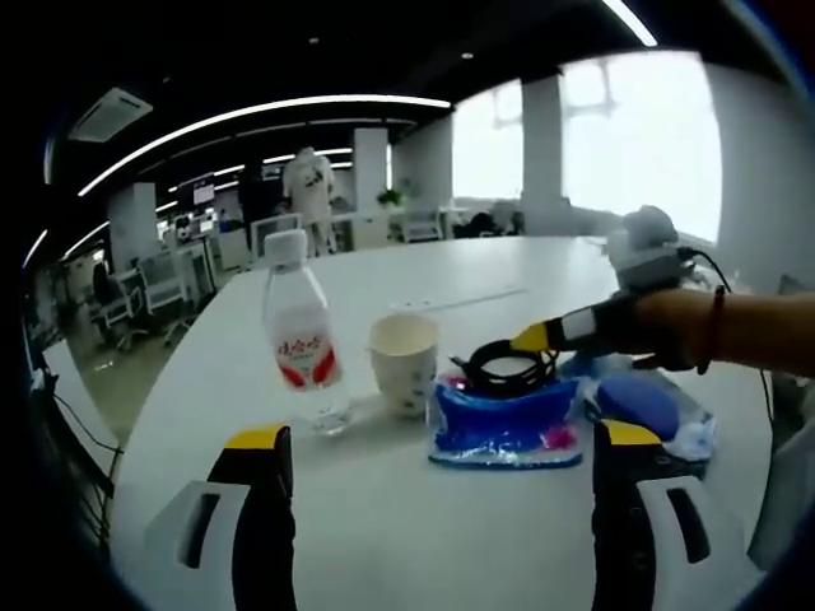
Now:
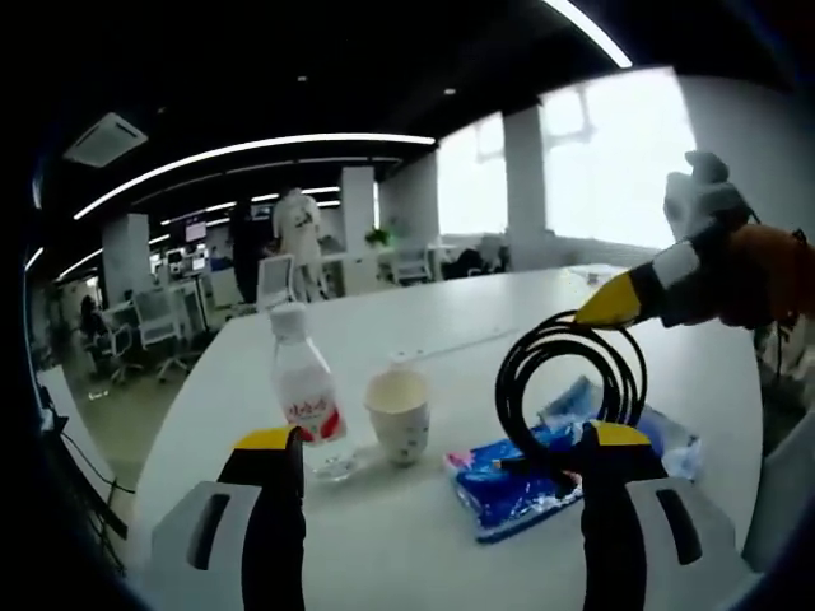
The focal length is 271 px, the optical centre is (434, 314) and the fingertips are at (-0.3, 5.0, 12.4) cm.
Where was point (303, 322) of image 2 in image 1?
[300, 248]
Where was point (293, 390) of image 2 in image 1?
[285, 326]
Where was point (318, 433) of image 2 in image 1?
[311, 377]
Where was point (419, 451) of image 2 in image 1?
[425, 402]
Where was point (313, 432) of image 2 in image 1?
[305, 375]
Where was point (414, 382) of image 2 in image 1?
[421, 326]
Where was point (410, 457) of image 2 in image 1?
[416, 410]
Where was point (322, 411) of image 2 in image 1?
[316, 350]
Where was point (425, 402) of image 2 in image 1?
[434, 346]
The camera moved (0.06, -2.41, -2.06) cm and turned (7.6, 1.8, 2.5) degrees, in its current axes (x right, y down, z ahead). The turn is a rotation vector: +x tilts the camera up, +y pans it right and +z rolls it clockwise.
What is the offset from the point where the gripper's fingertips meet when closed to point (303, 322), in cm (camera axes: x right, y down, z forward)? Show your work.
In image 1: (300, 248)
Lens distortion: too large to triangulate
Depth ~ 19.1 cm
Right of the camera ~ -10.1 cm
Down from the camera ~ 0.7 cm
From the fingertips = (right, down, depth) - fingertips = (-10.1, 0.7, 19.1) - (-0.3, 5.0, 12.4) = (-9.8, -4.3, 6.7) cm
Would closing now pinch that exact spot? no
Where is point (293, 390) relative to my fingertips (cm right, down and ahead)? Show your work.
In image 1: (285, 326)
Lens distortion: too large to triangulate
Depth ~ 18.3 cm
Right of the camera ~ -10.9 cm
Down from the camera ~ 5.9 cm
From the fingertips = (right, down, depth) - fingertips = (-10.9, 5.9, 18.3) - (-0.3, 5.0, 12.4) = (-10.6, 0.9, 5.9) cm
Would closing now pinch that exact spot? no
